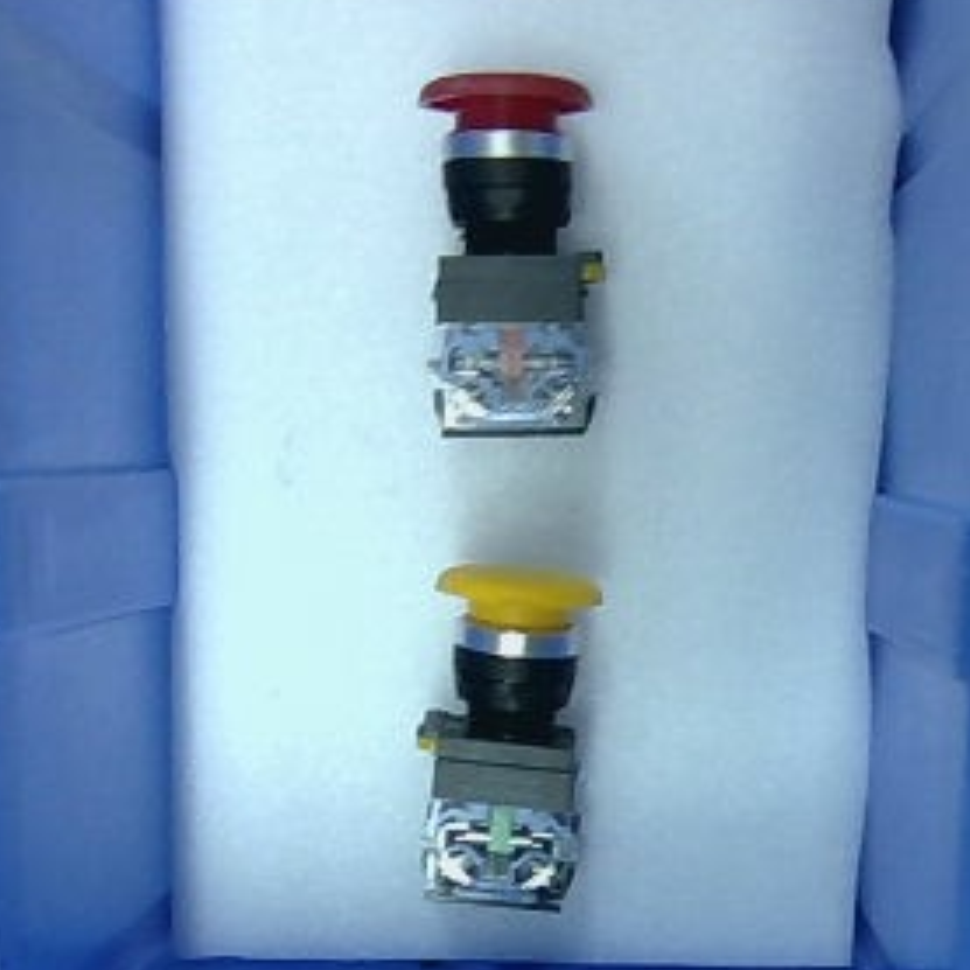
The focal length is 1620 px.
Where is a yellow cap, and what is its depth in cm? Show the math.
Pixel: (509, 593)
Edge pixels: (467, 598), (600, 598)
Size in pixels = 600 - 467 = 133 px
Physical size ≈ 3.3 cm
Distance = focal length · physical size / size in pixels = 1620 · 3.3 / 133 = 40.2 cm
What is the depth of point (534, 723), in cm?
39.7
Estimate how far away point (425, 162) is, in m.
0.39
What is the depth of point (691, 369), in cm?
40.1
